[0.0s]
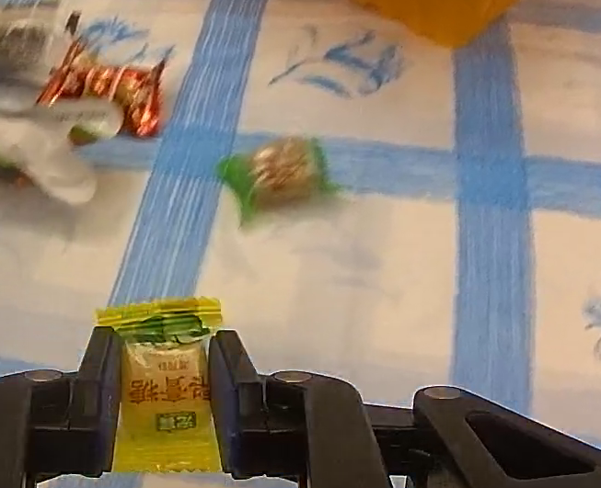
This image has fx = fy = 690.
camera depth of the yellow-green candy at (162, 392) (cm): 12.6
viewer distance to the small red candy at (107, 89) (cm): 27.0
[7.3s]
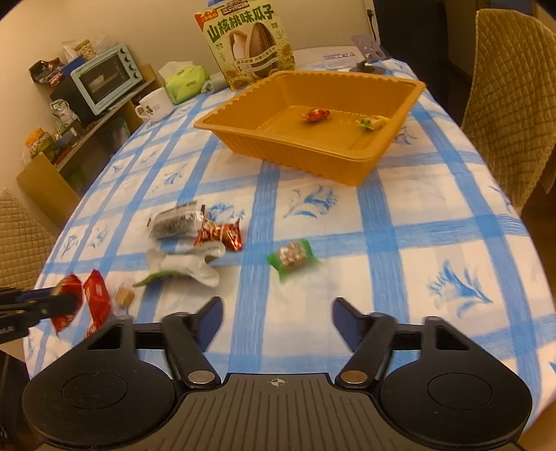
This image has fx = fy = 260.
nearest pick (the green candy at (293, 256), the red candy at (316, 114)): green candy
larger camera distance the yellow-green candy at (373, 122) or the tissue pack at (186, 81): tissue pack
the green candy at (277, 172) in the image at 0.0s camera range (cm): 24.6
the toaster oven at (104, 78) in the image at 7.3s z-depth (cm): 96.1
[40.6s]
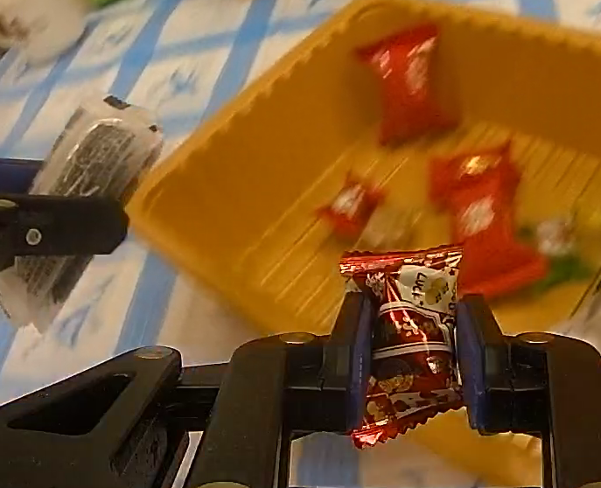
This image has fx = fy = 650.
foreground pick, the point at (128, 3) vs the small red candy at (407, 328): small red candy at (407, 328)
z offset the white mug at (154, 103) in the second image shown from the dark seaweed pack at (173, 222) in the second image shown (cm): 31.5
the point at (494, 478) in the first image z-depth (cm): 7.3
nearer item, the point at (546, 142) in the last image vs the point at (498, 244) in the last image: point at (498, 244) in the last image
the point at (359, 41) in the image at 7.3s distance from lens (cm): 42.8
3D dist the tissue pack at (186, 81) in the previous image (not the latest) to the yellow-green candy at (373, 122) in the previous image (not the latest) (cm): 63.6
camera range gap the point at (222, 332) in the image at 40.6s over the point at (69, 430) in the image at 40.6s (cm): 26.0
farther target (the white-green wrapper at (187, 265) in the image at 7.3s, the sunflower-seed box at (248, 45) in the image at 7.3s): sunflower-seed box
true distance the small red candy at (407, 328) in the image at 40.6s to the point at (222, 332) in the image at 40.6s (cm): 21.8
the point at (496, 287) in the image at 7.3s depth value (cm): 16.2
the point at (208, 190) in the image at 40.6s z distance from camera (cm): 35.1
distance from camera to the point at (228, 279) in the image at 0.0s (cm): 23.8
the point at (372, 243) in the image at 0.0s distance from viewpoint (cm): 24.6
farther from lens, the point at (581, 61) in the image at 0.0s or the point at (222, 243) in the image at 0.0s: point at (581, 61) in the image at 0.0s
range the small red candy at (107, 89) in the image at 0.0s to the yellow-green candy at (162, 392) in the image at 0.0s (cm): 17.9
